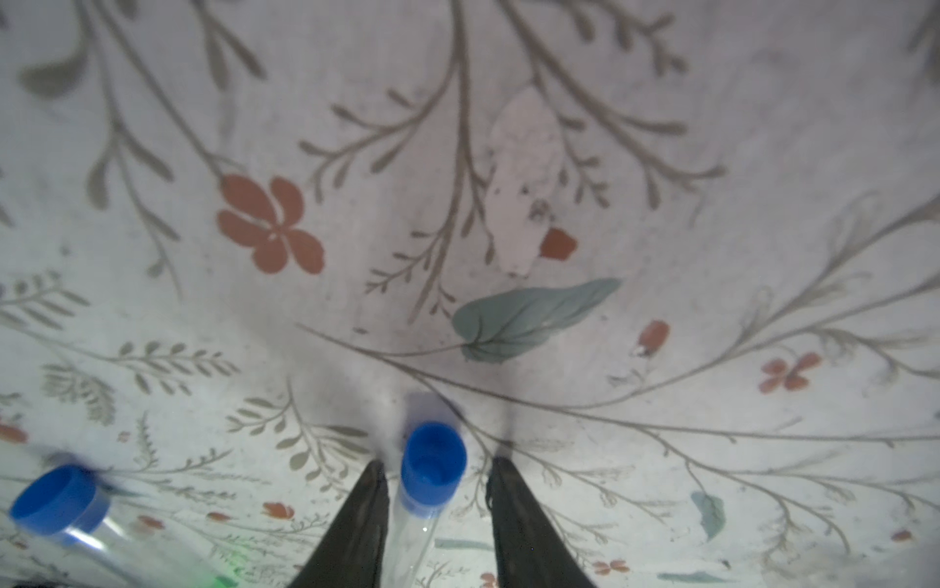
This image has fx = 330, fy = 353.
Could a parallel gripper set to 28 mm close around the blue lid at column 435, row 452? Yes.
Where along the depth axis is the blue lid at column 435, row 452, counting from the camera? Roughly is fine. About 8 cm.
